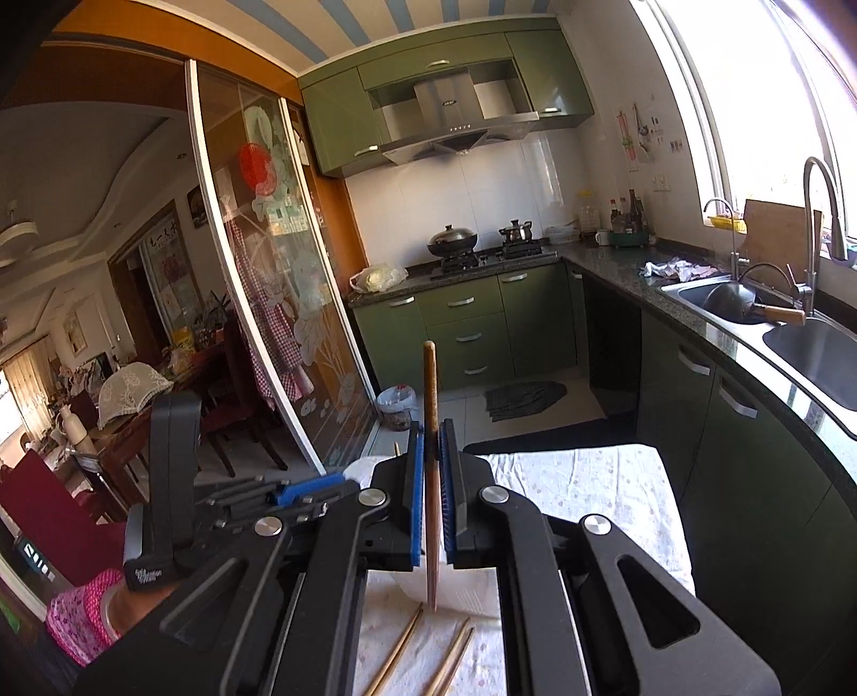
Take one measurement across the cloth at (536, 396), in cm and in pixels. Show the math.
Actual span ≈ 50.8 cm
Edges: (486, 406), (567, 390)
Apparent span = √((567 − 486)² + (406 − 390)²) = 83 px
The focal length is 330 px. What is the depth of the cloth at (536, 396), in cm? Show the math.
Distance from the camera = focal length × actual span / apparent span = 330 × 50.8 / 83 = 202.0 cm
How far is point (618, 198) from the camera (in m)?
1.61
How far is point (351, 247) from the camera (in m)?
2.16
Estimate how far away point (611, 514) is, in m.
0.37
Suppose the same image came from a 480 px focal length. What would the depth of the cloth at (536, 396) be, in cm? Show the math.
Distance from the camera = focal length × actual span / apparent span = 480 × 50.8 / 83 = 293.8 cm
